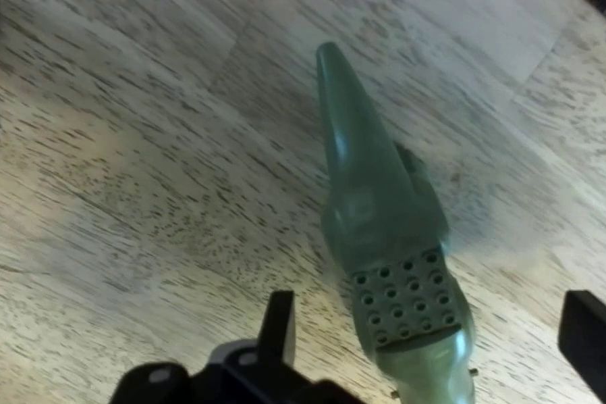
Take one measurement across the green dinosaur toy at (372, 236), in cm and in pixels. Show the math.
Real span: about 4.0 cm
Edge pixels: (329, 251), (444, 213)
Apparent span = sqrt((444 - 329)^2 + (251 - 213)^2) = 121 px
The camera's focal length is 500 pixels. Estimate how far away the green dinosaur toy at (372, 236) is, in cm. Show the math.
Depth = focal length * real span / apparent span = 500 * 4.0 / 121 = 16.5 cm
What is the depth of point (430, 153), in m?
0.198
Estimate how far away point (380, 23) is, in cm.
18.2
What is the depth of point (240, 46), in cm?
18.4
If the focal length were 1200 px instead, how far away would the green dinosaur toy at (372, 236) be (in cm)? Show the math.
Depth = focal length * real span / apparent span = 1200 * 4.0 / 121 = 39.7 cm
